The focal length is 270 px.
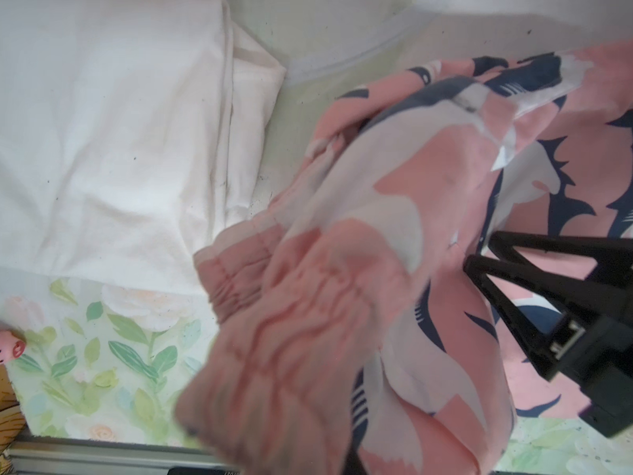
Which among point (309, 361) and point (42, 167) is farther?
point (42, 167)

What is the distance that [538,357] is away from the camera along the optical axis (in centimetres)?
16.7

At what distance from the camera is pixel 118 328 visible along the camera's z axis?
0.282 m

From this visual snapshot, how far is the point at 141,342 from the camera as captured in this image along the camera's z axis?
0.288 metres

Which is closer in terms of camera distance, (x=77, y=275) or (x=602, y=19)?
(x=602, y=19)

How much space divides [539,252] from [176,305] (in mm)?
324

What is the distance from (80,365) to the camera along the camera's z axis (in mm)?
298

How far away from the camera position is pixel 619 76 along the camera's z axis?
184 millimetres

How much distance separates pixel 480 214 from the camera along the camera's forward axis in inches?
8.19

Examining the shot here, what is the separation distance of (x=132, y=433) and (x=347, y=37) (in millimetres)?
474

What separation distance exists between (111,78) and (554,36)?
0.334 metres

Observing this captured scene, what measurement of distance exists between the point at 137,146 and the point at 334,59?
0.567ft

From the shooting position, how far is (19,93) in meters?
0.202

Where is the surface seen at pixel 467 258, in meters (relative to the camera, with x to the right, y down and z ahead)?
(0.112, 0.014, 0.203)

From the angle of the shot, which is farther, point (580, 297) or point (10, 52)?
point (10, 52)

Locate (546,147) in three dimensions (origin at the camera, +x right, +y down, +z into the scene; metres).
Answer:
(0.175, -0.065, 0.209)

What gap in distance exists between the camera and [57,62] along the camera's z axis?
0.639 feet
